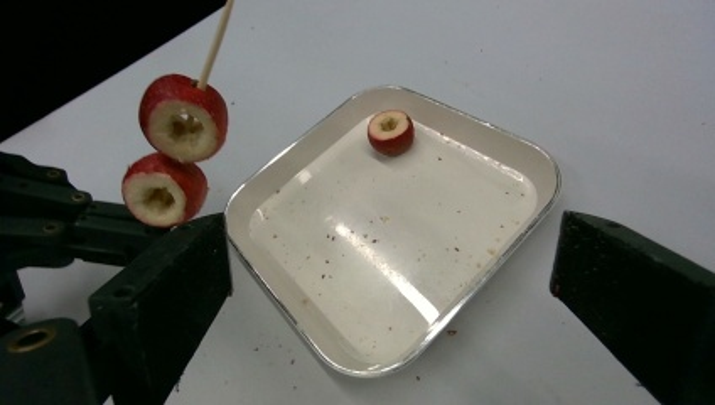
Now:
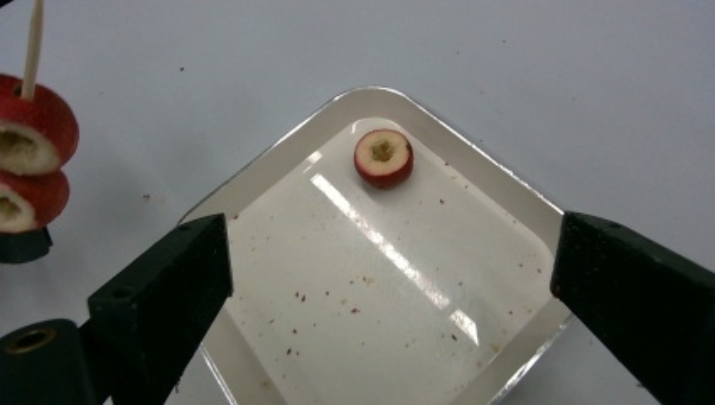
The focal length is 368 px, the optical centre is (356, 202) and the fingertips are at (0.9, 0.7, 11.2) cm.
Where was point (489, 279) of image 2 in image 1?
[482, 206]
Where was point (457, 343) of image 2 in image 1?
[459, 253]
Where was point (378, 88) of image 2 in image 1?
[384, 86]
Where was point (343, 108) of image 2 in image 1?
[358, 104]
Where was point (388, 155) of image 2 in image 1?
[393, 127]
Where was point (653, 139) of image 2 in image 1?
[608, 98]
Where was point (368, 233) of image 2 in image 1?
[382, 188]
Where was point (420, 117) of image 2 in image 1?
[419, 103]
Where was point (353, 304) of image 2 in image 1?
[373, 237]
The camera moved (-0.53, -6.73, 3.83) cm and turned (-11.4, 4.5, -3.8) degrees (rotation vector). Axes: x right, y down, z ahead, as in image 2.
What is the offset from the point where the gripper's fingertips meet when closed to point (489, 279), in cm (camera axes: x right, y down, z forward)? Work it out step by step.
In image 1: (482, 206)
Lens distortion: small
Without the rotation = (482, 206) rotated by (11.4, -4.5, 3.8) degrees = (454, 140)
Disparity in y = 140 - 279 = -139 px
Pixels from centre = 140 - 202 = -62 px
Depth = (focal length * move down - pixels from centre * move ahead) / disparity = (368 * (-6.73) - (-62) * 3.83) / (-139) = (-2476.64 - (-237.46)) / (-139) = -2239.18 / (-139) = 16.1 cm
Right of the camera = (x - centre x) * depth / focal length = (489 - 356) * 16.1 / 368 = 5.8 cm
Down from the camera = (y - centre y) * depth / focal length = (279 - 202) * 16.1 / 368 = 3.4 cm
Offset = (right, down, depth) - fingertips = (5.8, 3.4, 16.1) - (0.9, 0.7, 11.2) = (4.9, 2.7, 4.9) cm
Would the fingertips close on that exact spot? no
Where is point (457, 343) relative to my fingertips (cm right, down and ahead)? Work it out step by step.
In image 1: (459, 253)
Lens distortion: small
Without the rotation = (459, 253) rotated by (11.4, -4.5, 3.8) degrees = (427, 185)
Disparity in y = 185 - 343 = -158 px
Pixels from centre = 185 - 202 = -17 px
Depth = (focal length * move down - pixels from centre * move ahead) / disparity = (368 * (-6.73) - (-17) * 3.83) / (-158) = (-2476.64 - (-65.11)) / (-158) = -2411.53 / (-158) = 15.3 cm
Right of the camera = (x - centre x) * depth / focal length = (457 - 356) * 15.3 / 368 = 4.2 cm
Down from the camera = (y - centre y) * depth / focal length = (343 - 202) * 15.3 / 368 = 5.9 cm
Offset = (right, down, depth) - fingertips = (4.2, 5.9, 15.3) - (0.9, 0.7, 11.2) = (3.3, 5.2, 4.1) cm
Would the fingertips close on that exact spot? no
